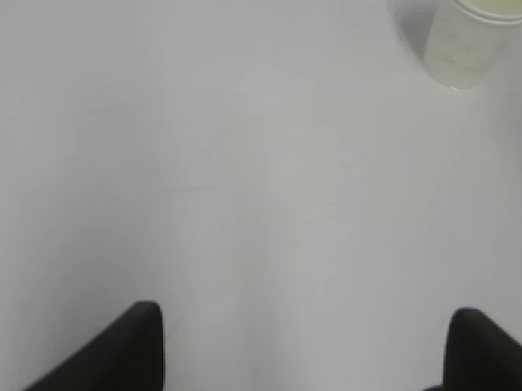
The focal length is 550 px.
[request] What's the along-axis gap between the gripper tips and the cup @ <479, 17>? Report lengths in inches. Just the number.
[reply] 11.4
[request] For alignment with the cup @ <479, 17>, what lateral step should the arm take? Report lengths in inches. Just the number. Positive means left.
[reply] -4.6
